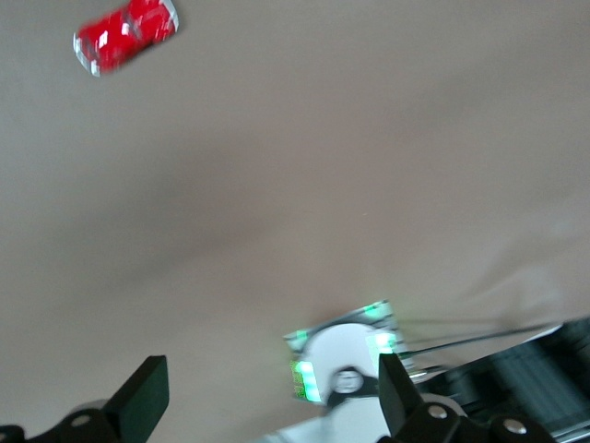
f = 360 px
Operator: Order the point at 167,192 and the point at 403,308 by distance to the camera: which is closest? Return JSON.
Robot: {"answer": "point at 167,192"}
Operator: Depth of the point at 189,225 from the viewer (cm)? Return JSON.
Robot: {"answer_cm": 52.7}
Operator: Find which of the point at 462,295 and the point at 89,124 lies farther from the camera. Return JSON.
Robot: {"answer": "point at 462,295"}
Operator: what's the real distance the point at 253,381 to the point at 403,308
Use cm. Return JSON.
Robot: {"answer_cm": 32.9}
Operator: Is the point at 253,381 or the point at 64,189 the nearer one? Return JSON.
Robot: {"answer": "point at 64,189"}
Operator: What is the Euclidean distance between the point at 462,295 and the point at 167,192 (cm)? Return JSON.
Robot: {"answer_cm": 54.3}
